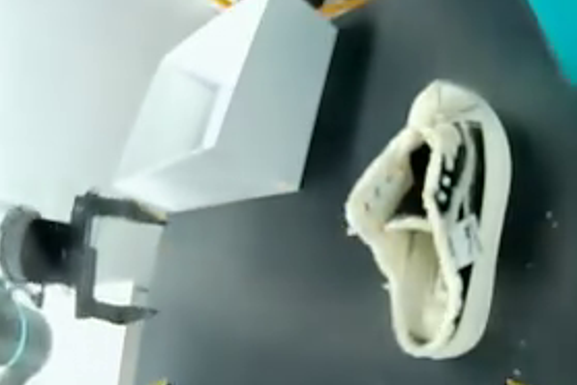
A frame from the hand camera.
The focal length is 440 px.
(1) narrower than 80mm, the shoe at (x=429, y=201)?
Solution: no
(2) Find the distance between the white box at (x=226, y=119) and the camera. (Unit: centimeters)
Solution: 50.1cm
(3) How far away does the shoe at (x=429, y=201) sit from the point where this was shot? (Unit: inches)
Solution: 12.7in
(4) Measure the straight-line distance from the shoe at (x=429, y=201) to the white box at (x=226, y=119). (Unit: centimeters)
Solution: 29.4cm
